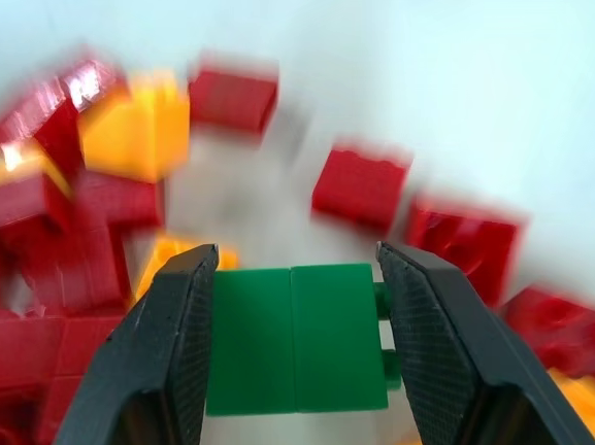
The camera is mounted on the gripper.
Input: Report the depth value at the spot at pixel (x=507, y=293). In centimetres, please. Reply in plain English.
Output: I'd estimate 14.7 cm.
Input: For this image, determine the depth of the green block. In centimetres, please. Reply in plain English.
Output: About 9.3 cm.
